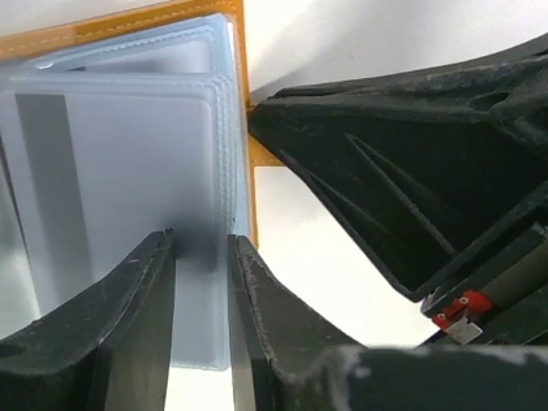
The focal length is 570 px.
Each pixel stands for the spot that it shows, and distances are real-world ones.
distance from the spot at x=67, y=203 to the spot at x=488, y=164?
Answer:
11.7 cm
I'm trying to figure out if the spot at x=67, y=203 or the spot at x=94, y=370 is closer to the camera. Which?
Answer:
the spot at x=94, y=370
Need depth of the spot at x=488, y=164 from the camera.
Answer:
16.0 cm
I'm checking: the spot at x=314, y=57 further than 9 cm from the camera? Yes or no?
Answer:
yes
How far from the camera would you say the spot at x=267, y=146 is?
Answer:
19.6 cm
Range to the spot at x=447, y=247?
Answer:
17.4 cm
